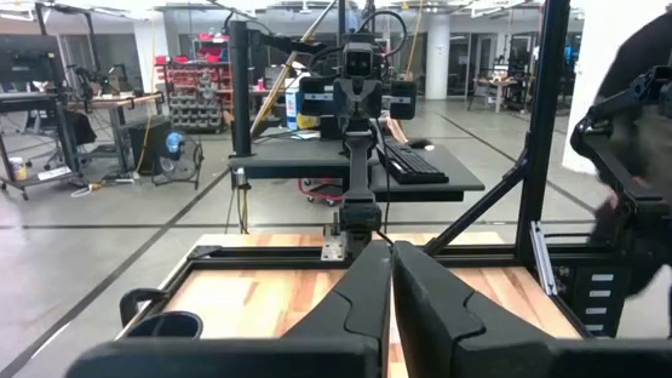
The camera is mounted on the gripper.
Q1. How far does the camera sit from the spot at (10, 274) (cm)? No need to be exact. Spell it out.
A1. two hundred thirty-four centimetres

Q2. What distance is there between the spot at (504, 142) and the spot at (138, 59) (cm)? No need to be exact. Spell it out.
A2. four hundred eleven centimetres

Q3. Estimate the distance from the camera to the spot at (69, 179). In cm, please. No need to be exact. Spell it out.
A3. three hundred seventy-three centimetres

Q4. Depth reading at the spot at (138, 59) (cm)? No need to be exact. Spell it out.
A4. four hundred fifty-three centimetres

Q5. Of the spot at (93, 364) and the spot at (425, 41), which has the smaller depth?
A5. the spot at (93, 364)

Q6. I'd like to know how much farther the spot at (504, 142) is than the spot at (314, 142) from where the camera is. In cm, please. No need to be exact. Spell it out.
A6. two hundred fifty-three centimetres

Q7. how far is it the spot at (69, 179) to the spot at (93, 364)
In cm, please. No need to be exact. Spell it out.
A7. four hundred forty-three centimetres

